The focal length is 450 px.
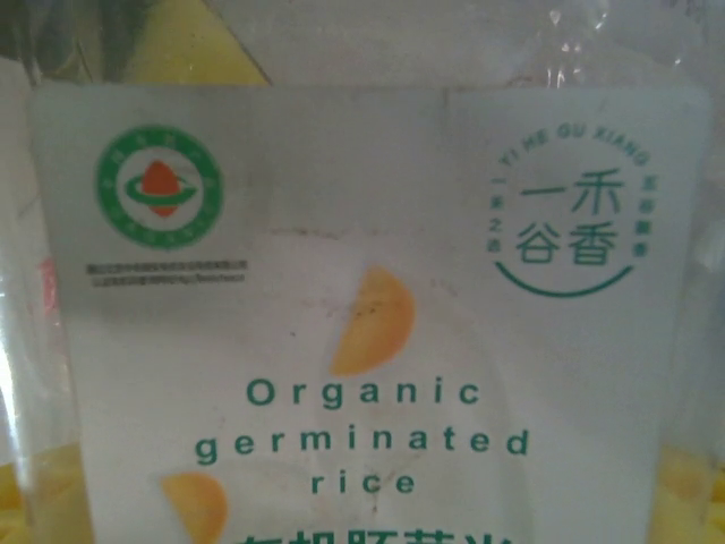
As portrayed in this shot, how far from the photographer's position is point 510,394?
22.7 cm

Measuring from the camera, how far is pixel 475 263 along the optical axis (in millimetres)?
241

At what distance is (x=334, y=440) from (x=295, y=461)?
0.021 m

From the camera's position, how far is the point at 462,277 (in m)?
0.239

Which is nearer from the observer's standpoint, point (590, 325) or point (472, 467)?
point (472, 467)

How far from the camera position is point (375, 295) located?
23.6 cm

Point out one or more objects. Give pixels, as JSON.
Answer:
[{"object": "white-labelled bottle", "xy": [363, 341]}]

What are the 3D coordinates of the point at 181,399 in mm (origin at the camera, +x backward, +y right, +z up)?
(-214, -87, -59)

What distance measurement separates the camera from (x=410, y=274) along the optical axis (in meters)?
0.239

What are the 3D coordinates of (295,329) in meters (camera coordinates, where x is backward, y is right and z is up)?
(-0.226, -0.034, -0.026)

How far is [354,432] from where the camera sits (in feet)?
0.717

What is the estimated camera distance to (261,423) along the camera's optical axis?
8.56 inches

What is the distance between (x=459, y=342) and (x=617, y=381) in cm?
8.5

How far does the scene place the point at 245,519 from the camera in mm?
220

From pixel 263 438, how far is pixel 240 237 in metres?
0.102

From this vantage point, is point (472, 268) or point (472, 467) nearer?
point (472, 467)

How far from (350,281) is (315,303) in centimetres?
2.2
